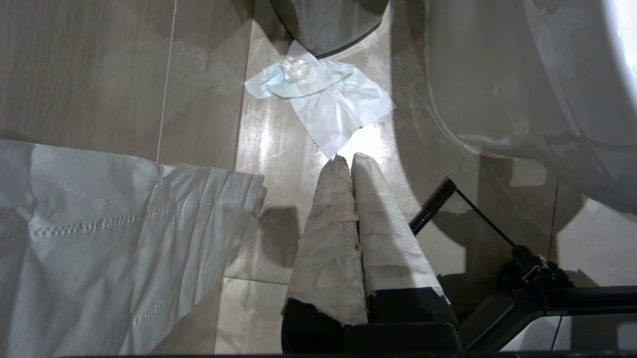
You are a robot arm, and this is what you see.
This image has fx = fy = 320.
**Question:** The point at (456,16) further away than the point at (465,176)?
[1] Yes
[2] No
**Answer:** [2] No

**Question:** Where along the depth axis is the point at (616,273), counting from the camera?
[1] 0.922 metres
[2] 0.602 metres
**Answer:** [2] 0.602 metres

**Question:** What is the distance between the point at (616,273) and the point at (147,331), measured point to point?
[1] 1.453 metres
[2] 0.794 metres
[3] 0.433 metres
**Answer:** [2] 0.794 metres

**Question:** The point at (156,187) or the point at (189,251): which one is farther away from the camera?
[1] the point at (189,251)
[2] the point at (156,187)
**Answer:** [1] the point at (189,251)

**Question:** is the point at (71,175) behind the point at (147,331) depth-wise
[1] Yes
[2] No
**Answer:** [2] No

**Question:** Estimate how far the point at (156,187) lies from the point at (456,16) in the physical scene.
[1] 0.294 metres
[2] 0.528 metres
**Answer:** [2] 0.528 metres

